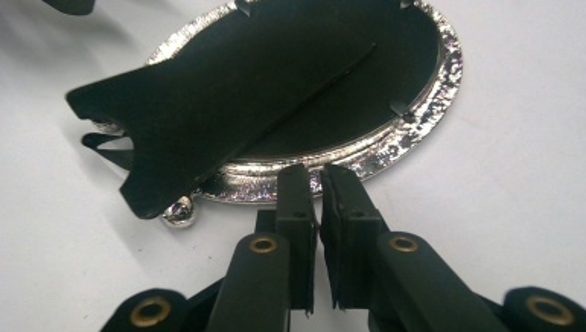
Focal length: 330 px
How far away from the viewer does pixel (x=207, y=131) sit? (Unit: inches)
4.8

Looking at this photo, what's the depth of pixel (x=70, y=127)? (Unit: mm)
140

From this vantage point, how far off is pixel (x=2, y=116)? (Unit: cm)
14.0

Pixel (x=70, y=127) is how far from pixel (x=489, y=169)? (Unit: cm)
18.0

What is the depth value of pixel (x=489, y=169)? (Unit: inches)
5.6

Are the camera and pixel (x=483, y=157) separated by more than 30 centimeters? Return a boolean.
false

